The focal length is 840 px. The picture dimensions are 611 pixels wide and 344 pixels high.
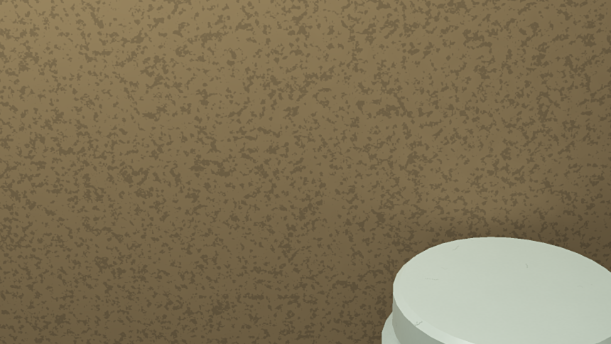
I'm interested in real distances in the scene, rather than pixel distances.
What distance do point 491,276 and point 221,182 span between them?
96 millimetres

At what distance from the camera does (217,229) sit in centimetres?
29.6

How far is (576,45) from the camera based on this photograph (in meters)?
0.268

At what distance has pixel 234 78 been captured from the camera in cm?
27.5

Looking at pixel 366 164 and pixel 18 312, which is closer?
pixel 366 164

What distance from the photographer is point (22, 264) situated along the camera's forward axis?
30.3 cm

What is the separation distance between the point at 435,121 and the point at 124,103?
103mm

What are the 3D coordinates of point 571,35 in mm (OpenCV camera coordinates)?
(85, -43, 267)

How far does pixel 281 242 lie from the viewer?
0.297 metres

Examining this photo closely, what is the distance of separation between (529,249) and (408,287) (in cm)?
4.9

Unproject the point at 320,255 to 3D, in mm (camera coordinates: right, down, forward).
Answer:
(5, 30, 299)

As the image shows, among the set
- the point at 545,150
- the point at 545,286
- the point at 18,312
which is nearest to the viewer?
the point at 545,286

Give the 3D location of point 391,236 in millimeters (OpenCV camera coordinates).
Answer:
(30, 23, 295)

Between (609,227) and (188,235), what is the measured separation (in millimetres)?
148

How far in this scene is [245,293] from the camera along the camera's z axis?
1.001 ft

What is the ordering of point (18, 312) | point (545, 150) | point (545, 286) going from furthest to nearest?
point (18, 312)
point (545, 150)
point (545, 286)

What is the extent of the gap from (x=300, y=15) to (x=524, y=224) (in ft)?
0.351

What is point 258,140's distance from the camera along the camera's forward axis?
0.283m

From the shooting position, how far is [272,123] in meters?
0.280

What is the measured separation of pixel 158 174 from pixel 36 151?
0.137ft

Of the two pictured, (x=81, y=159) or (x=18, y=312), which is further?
(x=18, y=312)

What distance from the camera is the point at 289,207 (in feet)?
0.957
